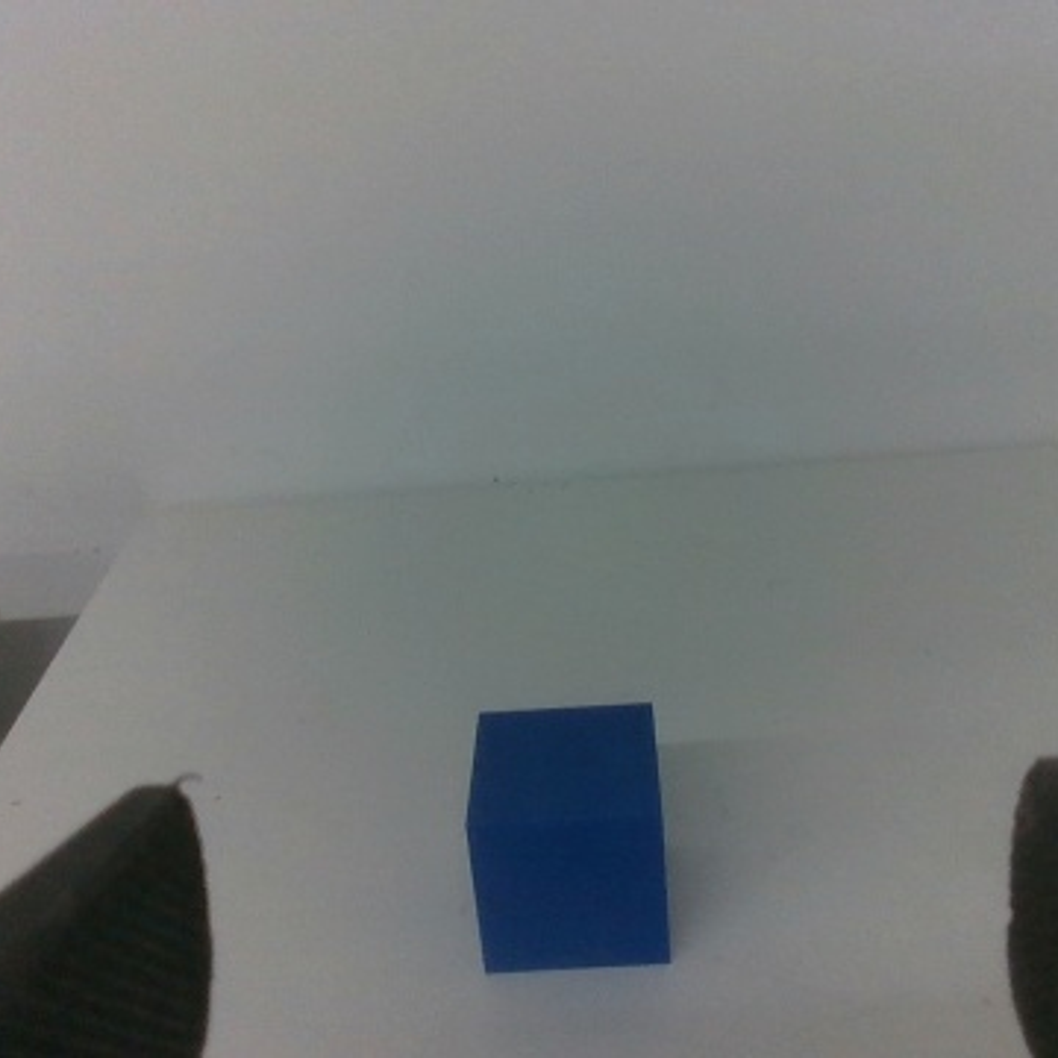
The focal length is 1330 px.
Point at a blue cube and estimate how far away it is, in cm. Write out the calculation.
Location: (571, 839)
Opposite edges: (558, 710), (573, 968)
Span in the image = sqrt((573 - 558)^2 + (968 - 710)^2) = 258 px
Actual span: about 6.9 cm
Depth = focal length * actual span / span in the image = 1330 * 6.9 / 258 = 35.6 cm
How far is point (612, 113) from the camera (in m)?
0.559
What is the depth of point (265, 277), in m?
0.590
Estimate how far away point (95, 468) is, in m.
0.632
